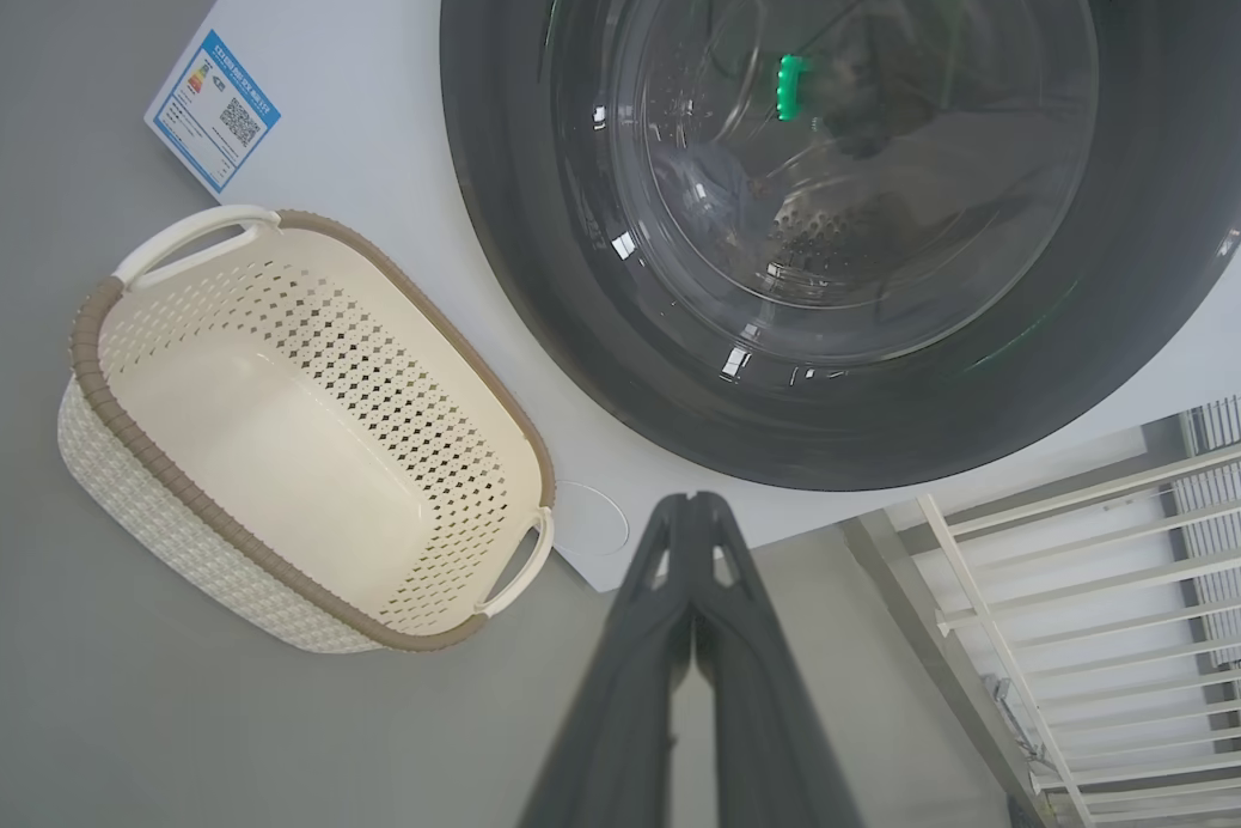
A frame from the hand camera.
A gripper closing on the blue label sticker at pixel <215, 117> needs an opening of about 7.1 centimeters.
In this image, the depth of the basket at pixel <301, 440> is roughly 47.1 centimeters.
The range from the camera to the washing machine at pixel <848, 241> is 41.4 centimeters.
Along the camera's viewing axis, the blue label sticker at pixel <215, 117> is 41.4 centimeters out.
